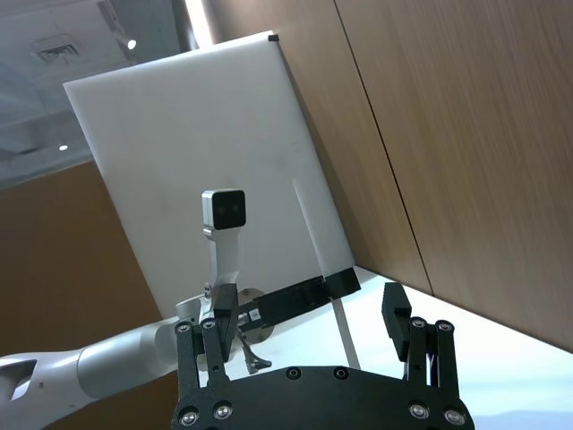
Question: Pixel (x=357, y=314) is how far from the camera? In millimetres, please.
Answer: approx. 710 millimetres

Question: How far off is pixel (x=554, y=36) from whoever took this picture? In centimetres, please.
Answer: approx. 30.1 centimetres

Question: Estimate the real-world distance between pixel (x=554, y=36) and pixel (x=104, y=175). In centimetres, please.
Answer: approx. 84.9 centimetres

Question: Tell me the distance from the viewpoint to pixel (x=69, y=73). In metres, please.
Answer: approx. 2.963 metres

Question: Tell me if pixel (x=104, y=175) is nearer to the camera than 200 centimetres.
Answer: yes

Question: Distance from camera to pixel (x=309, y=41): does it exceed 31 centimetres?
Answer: yes

